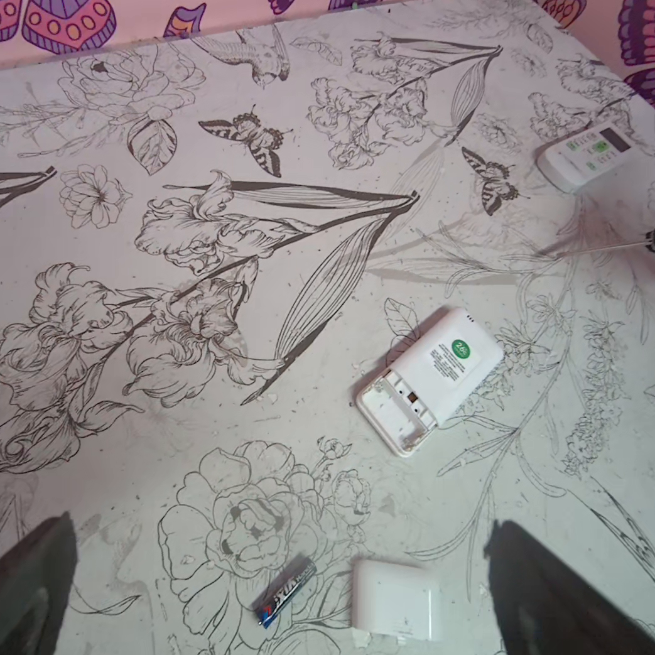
Input: Where would you grab the white remote control, its left or right side, to pull it out toward the nearest side edge of the image?
1: right
2: left
Output: 1
Input: Compared with panning left, does panning the camera right carry less or more chance of the white remote control blocking the middle of the view?
1: less
2: more
Output: 2
